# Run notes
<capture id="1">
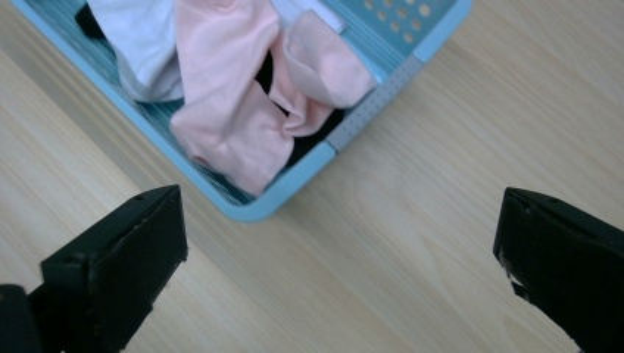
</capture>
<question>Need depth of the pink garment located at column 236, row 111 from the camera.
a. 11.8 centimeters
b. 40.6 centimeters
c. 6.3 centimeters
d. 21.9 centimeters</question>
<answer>d.</answer>
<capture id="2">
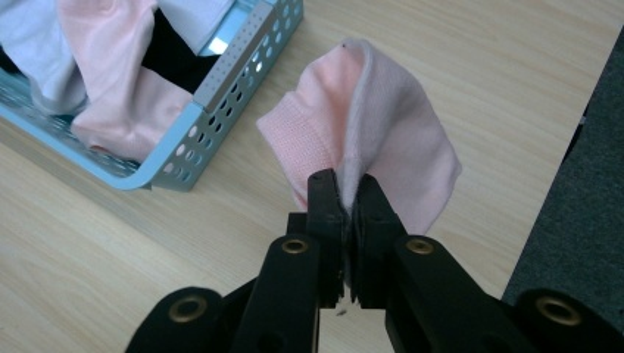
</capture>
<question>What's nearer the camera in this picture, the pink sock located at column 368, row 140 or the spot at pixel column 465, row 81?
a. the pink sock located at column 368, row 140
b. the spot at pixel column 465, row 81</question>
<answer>a.</answer>
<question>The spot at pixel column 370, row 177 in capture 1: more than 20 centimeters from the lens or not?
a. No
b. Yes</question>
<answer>b.</answer>
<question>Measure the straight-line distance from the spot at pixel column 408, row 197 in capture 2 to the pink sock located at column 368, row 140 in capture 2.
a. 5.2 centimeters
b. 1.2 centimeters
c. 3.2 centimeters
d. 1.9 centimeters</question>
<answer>a.</answer>
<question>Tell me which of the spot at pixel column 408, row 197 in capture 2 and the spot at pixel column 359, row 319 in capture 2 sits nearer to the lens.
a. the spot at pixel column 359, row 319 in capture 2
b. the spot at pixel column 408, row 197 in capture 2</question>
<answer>b.</answer>
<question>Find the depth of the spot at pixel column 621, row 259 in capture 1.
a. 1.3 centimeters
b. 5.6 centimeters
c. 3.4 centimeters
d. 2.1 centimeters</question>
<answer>b.</answer>
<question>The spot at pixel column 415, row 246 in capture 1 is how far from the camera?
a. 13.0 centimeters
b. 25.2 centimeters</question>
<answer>b.</answer>
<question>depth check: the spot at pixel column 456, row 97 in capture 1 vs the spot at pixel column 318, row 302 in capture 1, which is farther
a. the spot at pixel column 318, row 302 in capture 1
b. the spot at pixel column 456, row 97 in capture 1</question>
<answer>b.</answer>
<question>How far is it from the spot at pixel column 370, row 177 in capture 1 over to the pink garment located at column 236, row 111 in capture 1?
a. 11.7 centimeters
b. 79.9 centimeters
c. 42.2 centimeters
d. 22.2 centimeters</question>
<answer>a.</answer>
